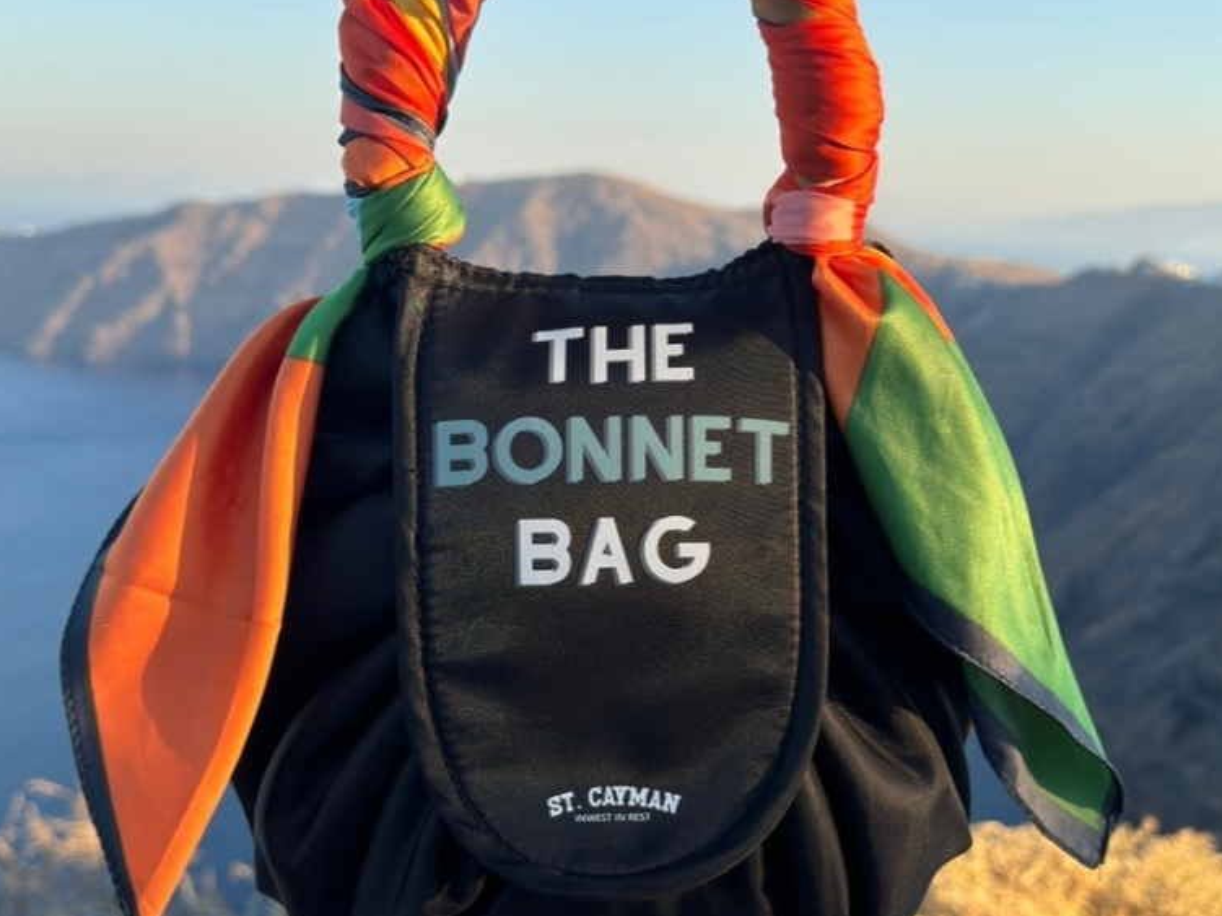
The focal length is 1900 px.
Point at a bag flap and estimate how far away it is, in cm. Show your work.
Position in the image: (612, 562)
Edge pixels: (601, 277), (622, 894)
Span in the image = sqrt((622 - 601)^2 + (894 - 277)^2) = 617 px
Physical span: about 15.8 cm
Depth = focal length * physical span / span in the image = 1900 * 15.8 / 617 = 48.7 cm
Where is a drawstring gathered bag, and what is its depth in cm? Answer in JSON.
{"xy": [588, 532], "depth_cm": 48.9}
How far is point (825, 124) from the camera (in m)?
0.51
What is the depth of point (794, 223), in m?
0.52
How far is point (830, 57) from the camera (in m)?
0.51
